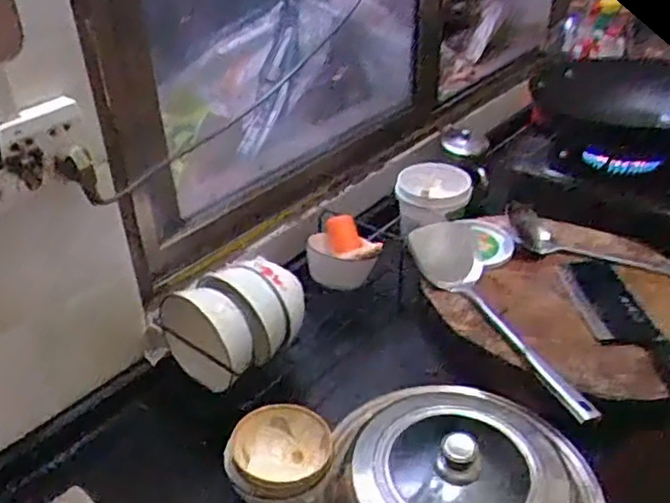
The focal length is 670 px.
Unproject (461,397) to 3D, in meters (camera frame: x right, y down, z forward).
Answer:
(0.162, 0.187, 0.868)

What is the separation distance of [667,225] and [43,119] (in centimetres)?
100.4

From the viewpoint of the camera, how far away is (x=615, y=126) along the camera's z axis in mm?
1253

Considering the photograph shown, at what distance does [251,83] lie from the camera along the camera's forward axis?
1.341m

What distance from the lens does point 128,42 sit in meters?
0.809

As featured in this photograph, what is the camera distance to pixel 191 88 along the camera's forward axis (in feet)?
4.461

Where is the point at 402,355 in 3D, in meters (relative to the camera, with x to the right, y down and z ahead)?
(0.096, 0.150, 0.970)

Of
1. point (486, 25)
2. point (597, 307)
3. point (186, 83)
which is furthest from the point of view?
point (486, 25)

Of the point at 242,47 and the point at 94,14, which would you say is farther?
the point at 242,47

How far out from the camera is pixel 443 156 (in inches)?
46.69

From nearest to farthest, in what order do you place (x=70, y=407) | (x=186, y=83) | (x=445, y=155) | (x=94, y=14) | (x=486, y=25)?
1. (x=94, y=14)
2. (x=70, y=407)
3. (x=445, y=155)
4. (x=186, y=83)
5. (x=486, y=25)

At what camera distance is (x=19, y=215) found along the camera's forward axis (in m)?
0.772

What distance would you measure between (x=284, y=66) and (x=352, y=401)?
2.242 feet

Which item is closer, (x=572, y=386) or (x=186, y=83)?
(x=572, y=386)

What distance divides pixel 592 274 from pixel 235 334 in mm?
543

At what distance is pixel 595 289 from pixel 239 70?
2.710 feet

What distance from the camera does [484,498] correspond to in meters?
0.820

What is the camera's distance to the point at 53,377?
33.69 inches

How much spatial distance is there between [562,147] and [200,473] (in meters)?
0.859

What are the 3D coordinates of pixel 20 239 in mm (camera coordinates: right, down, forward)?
(-372, -15, 777)

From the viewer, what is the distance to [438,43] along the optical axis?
1.626 meters

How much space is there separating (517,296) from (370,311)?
0.686 ft

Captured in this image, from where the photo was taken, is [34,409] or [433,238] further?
[433,238]
